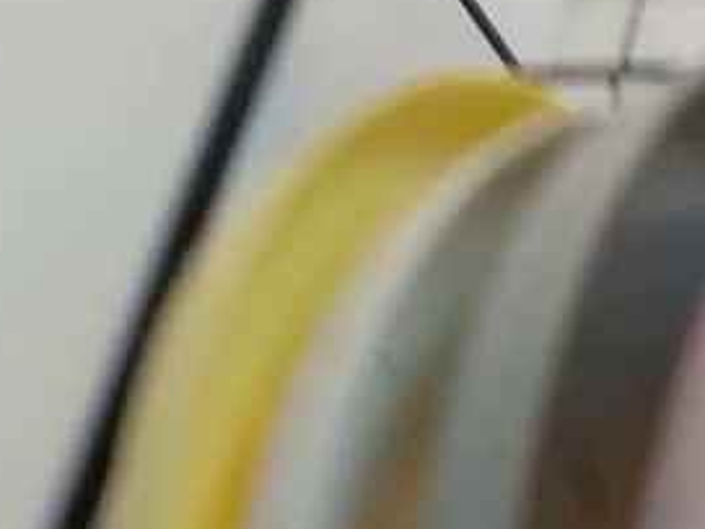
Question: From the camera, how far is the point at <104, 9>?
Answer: approximately 389 millimetres

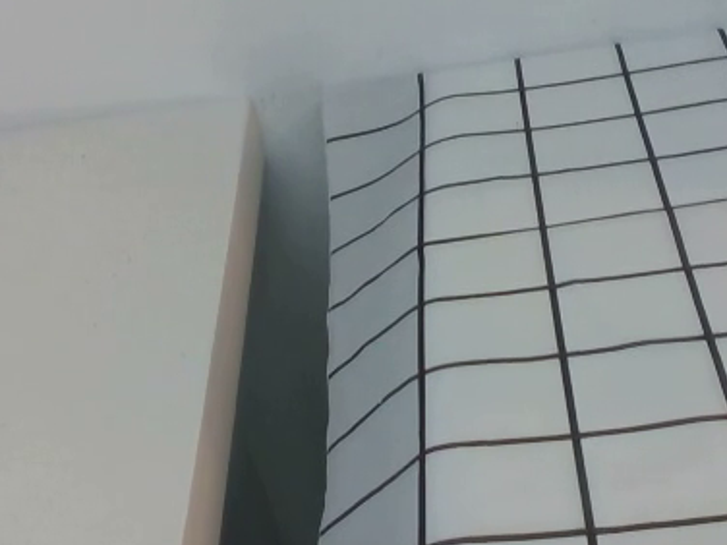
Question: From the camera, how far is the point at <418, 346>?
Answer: approximately 459 millimetres

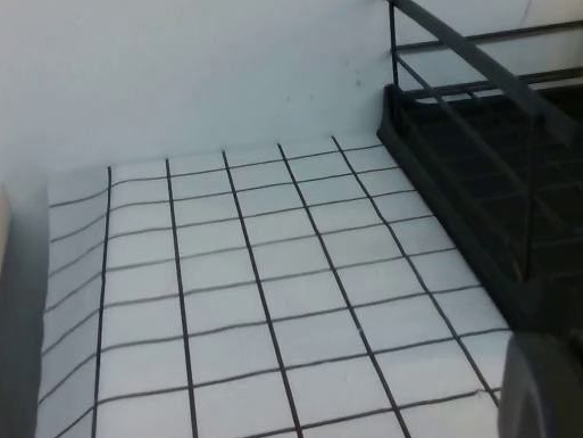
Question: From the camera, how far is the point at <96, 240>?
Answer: approximately 551 millimetres

